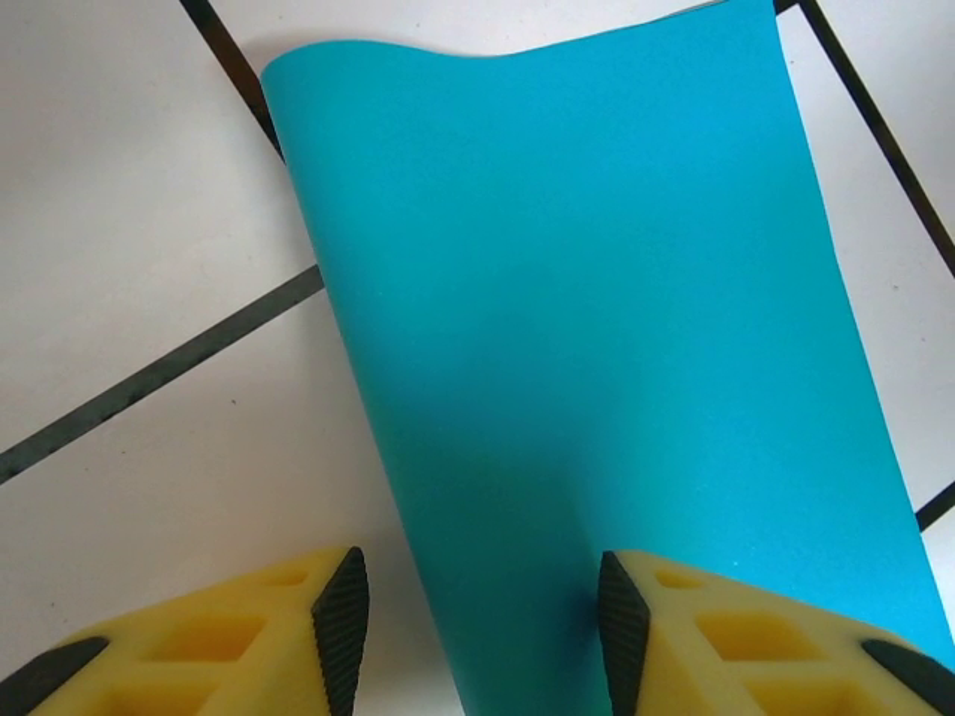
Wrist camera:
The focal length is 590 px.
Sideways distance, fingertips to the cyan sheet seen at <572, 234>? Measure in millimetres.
15 millimetres to the right
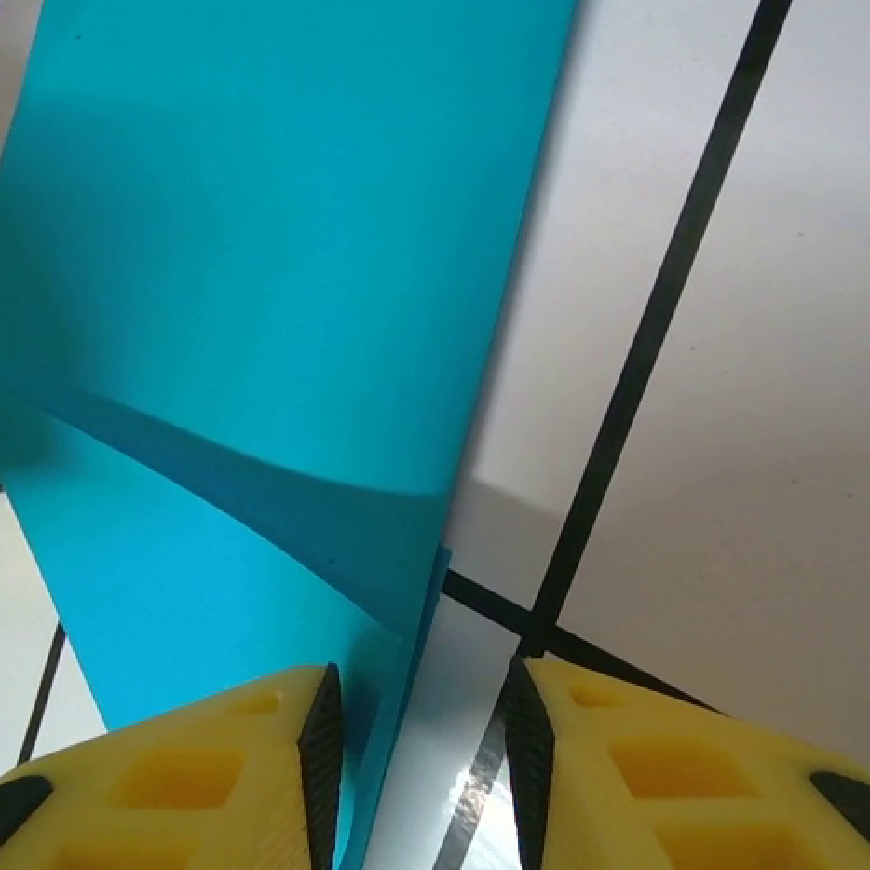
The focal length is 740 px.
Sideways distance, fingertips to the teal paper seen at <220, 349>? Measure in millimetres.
34 millimetres to the left
